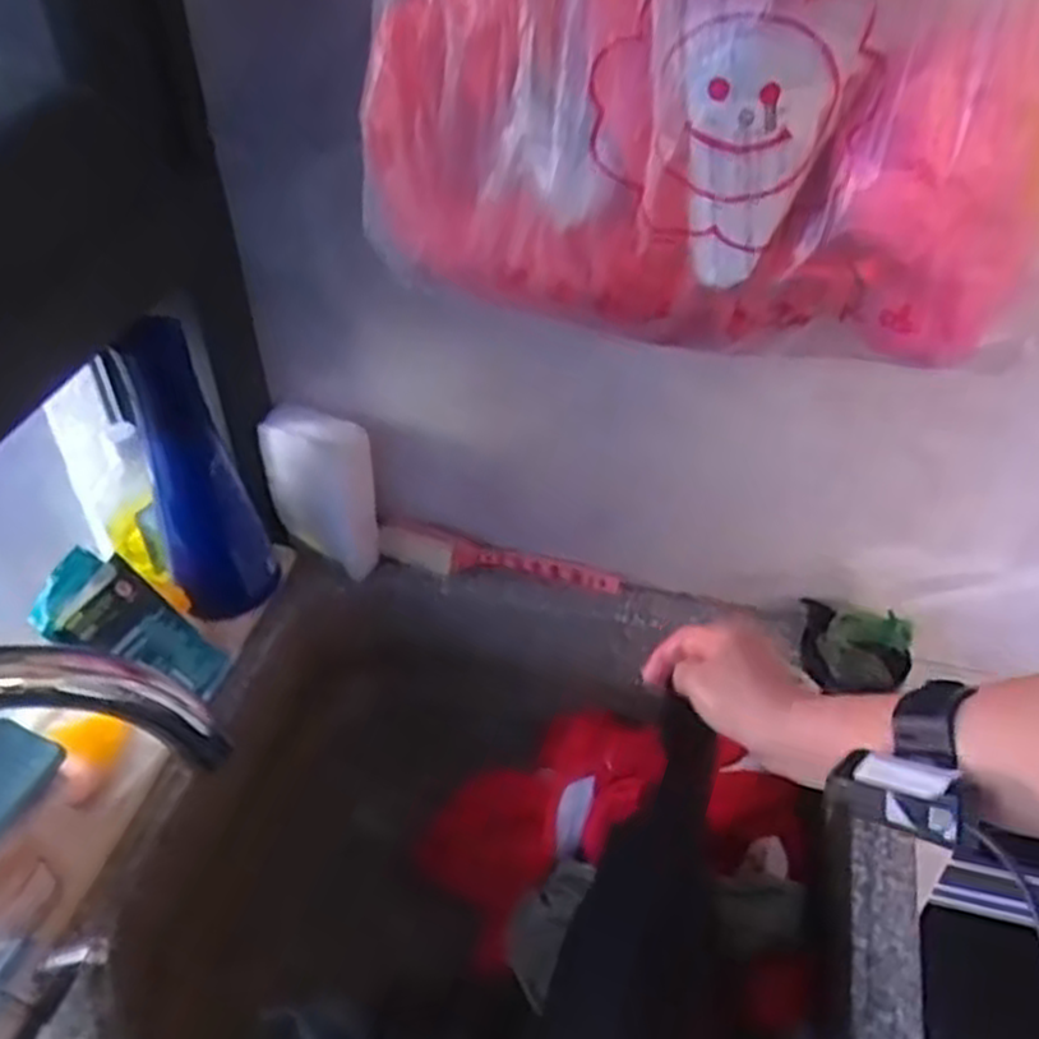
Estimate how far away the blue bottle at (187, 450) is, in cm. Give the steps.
Edge pixels: (141, 318), (240, 616)
Actual size ~ 24.3 cm
Apparent size = sqrt((240 - 141)**2 + (616 - 318)**2) = 314 px
Focal length ~ 960 px
Distance from the camera = focal length * actual size / apparent size = 960 * 24.3 / 314 = 74.3 cm
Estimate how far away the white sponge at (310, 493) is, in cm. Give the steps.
Edge pixels: (335, 417), (355, 581)
Actual size ~ 14.3 cm
Apparent size = sqrt((355 - 335)**2 + (581 - 417)**2) = 165 px
Distance from the camera = focal length * actual size / apparent size = 960 * 14.3 / 165 = 83.2 cm
